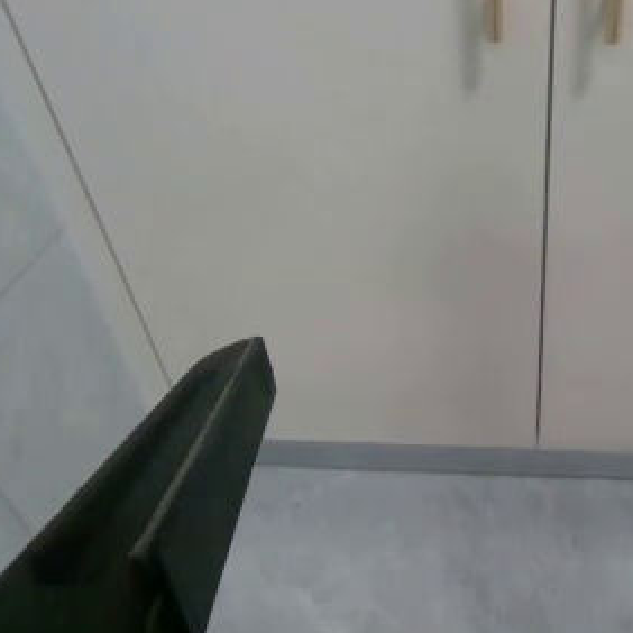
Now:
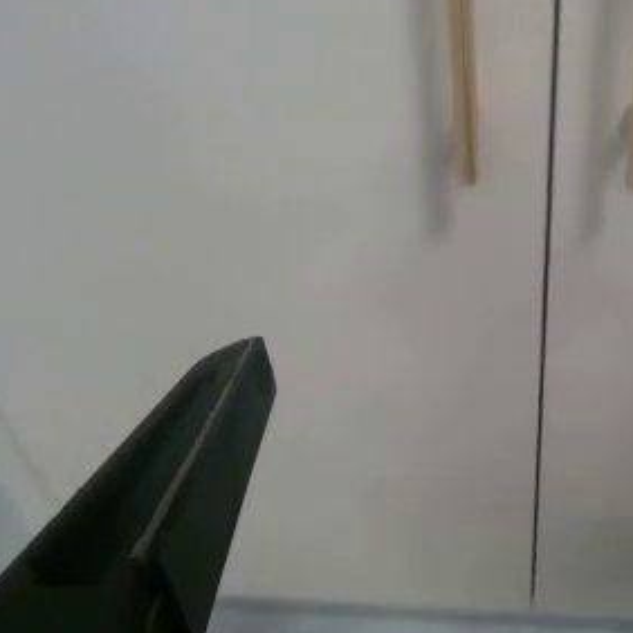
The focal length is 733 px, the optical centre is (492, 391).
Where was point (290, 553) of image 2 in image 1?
[346, 379]
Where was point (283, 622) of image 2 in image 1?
[330, 470]
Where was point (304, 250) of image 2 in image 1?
[376, 104]
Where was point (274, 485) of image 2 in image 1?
[339, 312]
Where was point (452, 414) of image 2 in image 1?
[476, 244]
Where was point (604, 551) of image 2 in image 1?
[592, 376]
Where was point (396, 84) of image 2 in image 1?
out of view
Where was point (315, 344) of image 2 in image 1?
[379, 183]
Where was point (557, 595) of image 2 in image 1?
[555, 423]
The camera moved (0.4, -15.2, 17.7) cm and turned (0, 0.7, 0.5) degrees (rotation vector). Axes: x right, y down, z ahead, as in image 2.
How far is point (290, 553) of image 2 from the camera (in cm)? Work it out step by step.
In image 1: (346, 379)
Lens distortion: small
With the camera's turn undone = (346, 379) rotated by (0, -0.7, -0.5) degrees = (337, 380)
Shift in y = 380 - 553 = -173 px
Pixels from centre = 380 - 391 = -11 px
Depth = (focal length * move down - pixels from centre * move ahead) / shift = (733 * (-15.2) - (-11) * 17.7) / (-173) = (-11141.6 - (-194.7)) / (-173) = -10946.9 / (-173) = 63.3 cm
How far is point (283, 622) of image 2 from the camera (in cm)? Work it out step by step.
In image 1: (330, 470)
Lens distortion: small
With the camera's turn undone = (330, 470) rotated by (0, -0.7, -0.5) degrees = (321, 472)
Shift in y = 472 - 622 = -150 px
Pixels from centre = 472 - 391 = 81 px
Depth = (focal length * move down - pixels from centre * move ahead) / shift = (733 * (-15.2) - 81 * 17.7) / (-150) = (-11141.6 - 1433.7) / (-150) = -12575.3 / (-150) = 83.8 cm
